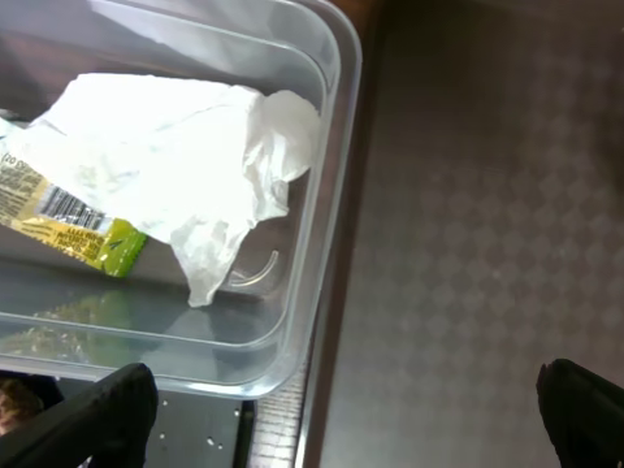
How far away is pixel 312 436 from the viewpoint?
0.236 metres

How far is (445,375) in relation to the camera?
0.236 m

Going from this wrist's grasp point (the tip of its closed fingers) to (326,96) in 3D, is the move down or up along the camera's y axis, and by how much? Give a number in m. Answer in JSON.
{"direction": "up", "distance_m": 0.082}

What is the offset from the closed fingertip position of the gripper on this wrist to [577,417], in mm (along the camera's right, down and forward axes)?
(44, 2, -18)

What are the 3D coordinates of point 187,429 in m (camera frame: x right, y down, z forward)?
(-0.067, 0.107, 0.236)

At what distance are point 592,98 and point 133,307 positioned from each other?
0.273m

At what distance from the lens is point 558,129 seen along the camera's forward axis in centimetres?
22.9

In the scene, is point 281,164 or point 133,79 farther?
point 133,79

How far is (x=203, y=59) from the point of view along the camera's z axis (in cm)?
21.7

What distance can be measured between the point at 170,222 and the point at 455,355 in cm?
16.8

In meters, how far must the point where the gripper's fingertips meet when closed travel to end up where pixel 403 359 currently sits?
0.152

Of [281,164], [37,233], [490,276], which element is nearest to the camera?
[281,164]

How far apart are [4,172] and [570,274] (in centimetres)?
29.7

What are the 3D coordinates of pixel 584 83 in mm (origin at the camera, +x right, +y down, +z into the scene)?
(156, -86, 228)

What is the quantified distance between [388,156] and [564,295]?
0.434 ft

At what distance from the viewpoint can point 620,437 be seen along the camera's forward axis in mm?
65

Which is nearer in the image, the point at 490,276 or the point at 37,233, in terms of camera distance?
the point at 37,233

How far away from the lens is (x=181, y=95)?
215 mm

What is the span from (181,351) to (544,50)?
24.2 centimetres

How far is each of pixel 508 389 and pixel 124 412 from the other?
222mm

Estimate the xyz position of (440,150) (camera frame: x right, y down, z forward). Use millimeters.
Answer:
(71, -47, 229)

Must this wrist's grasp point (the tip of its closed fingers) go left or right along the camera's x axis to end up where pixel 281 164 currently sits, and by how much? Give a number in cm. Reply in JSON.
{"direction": "left", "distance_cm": 1.9}

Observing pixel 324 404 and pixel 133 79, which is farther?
pixel 324 404

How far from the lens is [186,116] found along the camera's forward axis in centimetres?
21.2

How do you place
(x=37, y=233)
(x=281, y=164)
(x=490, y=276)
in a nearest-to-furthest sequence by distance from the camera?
1. (x=281, y=164)
2. (x=37, y=233)
3. (x=490, y=276)

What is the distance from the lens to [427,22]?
225 mm

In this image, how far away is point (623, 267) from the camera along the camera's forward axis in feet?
0.769
